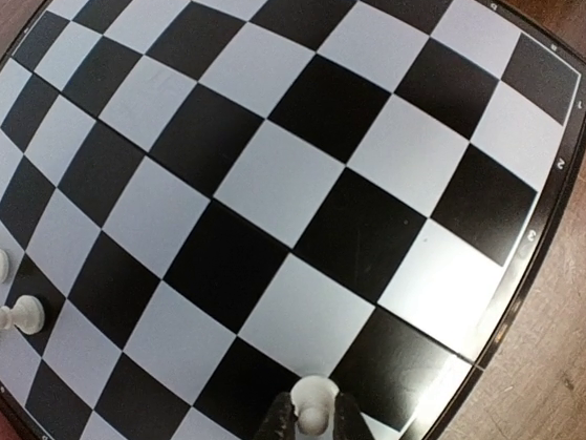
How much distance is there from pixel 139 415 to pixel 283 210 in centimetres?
9.2

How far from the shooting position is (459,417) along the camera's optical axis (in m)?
0.111

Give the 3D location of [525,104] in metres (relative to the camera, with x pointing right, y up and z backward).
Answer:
(0.088, 0.045, -0.109)

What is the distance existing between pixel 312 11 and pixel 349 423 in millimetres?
139

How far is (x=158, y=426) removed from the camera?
106 mm

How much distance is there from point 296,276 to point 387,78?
7.5 centimetres

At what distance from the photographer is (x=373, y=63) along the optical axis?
0.116m

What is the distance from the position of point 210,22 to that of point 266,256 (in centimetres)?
9.7

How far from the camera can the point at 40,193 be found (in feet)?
0.408

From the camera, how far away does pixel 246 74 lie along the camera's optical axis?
0.396 feet

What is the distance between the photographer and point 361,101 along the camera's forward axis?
115 millimetres

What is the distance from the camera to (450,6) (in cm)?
11.7

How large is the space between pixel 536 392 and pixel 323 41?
0.163 m

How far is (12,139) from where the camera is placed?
0.131m

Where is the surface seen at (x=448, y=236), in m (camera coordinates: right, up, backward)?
(0.050, -0.005, -0.106)

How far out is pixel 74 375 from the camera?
11.2 cm

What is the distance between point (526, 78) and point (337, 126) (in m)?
0.081

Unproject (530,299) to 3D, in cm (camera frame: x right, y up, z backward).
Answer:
(9.3, -3.1, -11.4)
